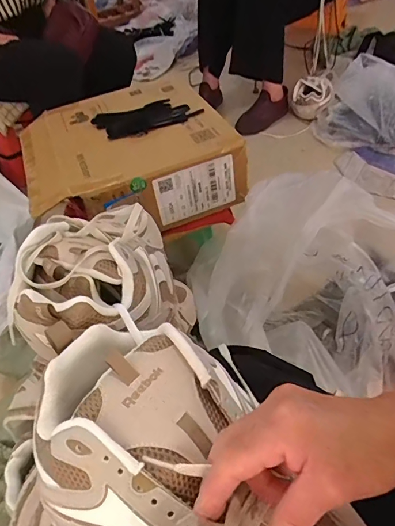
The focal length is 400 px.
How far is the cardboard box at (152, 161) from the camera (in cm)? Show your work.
Edges: (29, 210), (245, 141)
Physical span ≈ 47.0 cm
Span in the image = √((245 − 29)² + (210 − 141)²) = 227 px
Distance = focal length × physical span / span in the image = 400 × 47.0 / 227 = 82.8 cm
